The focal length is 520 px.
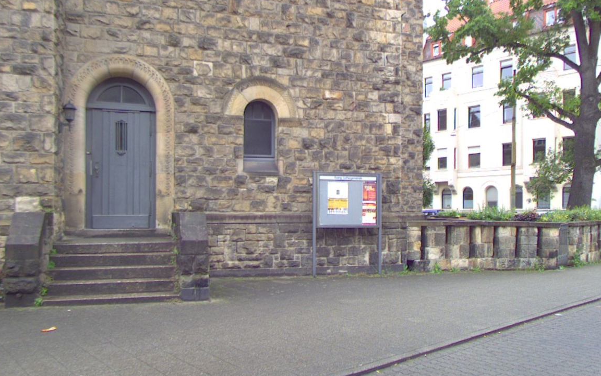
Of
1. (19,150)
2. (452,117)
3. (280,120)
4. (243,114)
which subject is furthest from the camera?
(452,117)

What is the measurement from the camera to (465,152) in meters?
48.7

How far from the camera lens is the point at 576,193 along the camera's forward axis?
83.6 feet

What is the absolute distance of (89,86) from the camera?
9.37 m

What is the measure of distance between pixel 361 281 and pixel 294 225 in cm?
176

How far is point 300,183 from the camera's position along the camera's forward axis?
34.0 feet

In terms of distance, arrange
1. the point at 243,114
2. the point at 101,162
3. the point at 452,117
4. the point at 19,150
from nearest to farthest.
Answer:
the point at 19,150
the point at 101,162
the point at 243,114
the point at 452,117

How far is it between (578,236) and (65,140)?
1177 cm

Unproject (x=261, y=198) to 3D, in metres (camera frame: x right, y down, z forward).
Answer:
(-0.77, 0.19, 10.12)

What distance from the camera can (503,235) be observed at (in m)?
11.6

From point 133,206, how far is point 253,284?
109 inches

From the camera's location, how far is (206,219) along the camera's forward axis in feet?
25.9

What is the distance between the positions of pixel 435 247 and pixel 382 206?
1638mm

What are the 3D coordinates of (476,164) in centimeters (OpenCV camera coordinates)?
(1631, -206, 4813)

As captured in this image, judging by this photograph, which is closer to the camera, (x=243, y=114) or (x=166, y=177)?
(x=166, y=177)

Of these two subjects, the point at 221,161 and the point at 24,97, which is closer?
the point at 24,97

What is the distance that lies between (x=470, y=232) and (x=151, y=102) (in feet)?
23.8

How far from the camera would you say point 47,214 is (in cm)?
765

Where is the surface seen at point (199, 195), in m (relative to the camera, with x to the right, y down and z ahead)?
(-1.91, 0.13, 9.76)

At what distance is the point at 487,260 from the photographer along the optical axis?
450 inches

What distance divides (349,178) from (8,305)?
6210mm

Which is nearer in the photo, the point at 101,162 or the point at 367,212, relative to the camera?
the point at 101,162

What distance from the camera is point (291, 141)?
10.3 m
